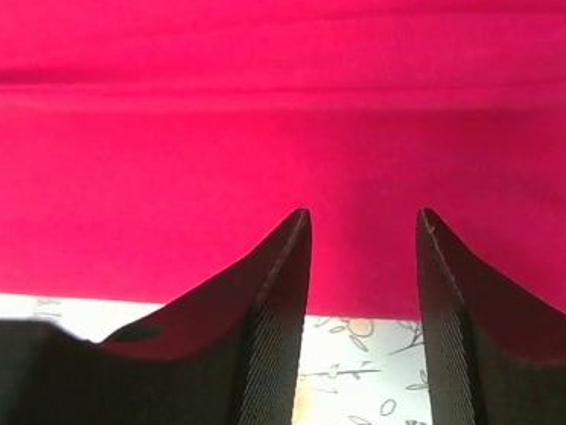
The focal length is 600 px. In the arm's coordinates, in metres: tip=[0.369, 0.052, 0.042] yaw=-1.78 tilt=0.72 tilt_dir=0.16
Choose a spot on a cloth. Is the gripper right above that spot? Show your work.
Cloth: pixel (540, 9)
Where the gripper would land: (390, 194)
Gap right in the image ≈ 0.039 m
Gap up in the image ≈ 0.052 m
Image right, in the arm's axes = (cos(yaw), sin(yaw)) = (cos(-1.78), sin(-1.78)) = (-0.208, -0.978)
Image up, in the arm's axes = (-sin(yaw), cos(yaw)) = (0.978, -0.208)
Move = gap right · image right + gap up · image up = 0.039 · (-0.208, -0.978) + 0.052 · (0.978, -0.208) = (0.043, -0.049) m
Goal = tip + move = (0.369, 0.052) + (0.043, -0.049) = (0.412, 0.003) m
Distance to move = √(0.043² + (-0.049)²) = 0.065 m
Lined up (within 0.02 m)? 0.065 ≥ 0.02, so no
